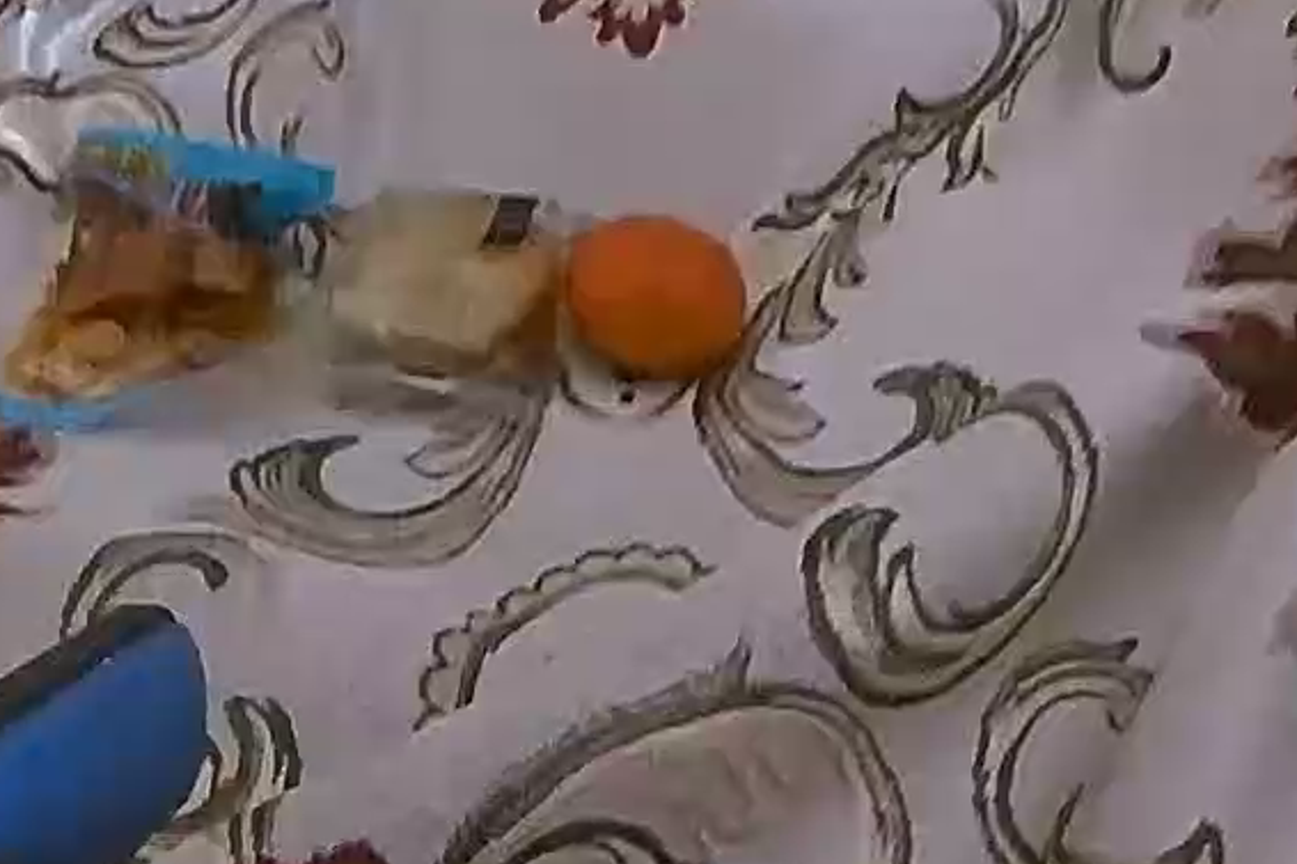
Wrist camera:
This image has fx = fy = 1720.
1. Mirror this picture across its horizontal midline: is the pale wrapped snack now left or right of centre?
left
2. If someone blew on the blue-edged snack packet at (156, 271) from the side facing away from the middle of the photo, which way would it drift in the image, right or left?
right
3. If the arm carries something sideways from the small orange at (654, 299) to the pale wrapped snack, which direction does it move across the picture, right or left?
left
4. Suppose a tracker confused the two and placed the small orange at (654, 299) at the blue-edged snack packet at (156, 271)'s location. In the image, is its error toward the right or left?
left
